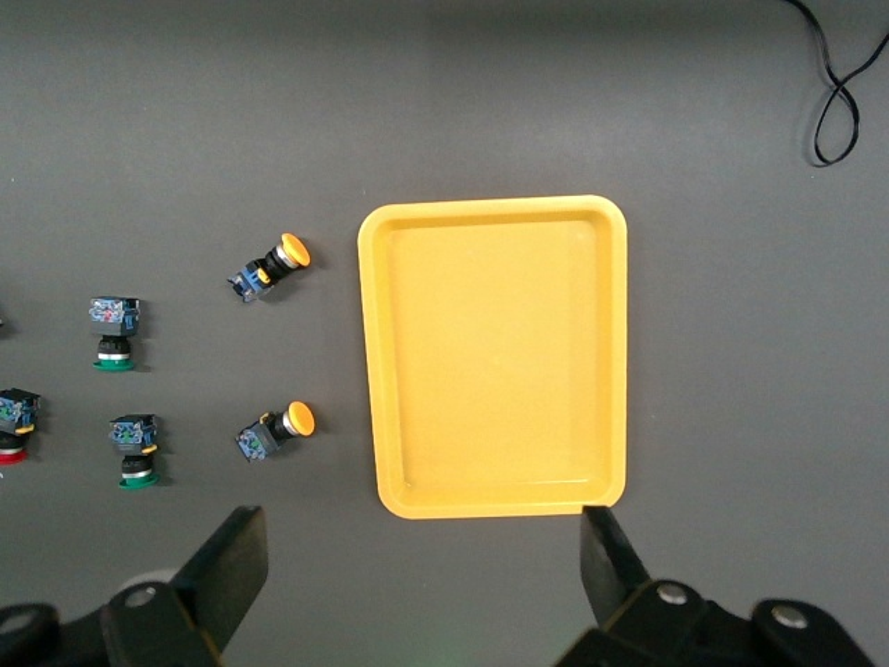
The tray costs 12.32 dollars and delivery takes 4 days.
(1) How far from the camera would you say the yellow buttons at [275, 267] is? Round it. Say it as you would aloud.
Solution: Fifty-five centimetres.
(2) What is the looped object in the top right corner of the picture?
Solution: Cable
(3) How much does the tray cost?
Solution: 12.32 dollars
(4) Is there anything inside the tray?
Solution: No, it's empty
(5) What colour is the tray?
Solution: Yellow
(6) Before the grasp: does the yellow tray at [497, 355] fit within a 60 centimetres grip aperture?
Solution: Yes.
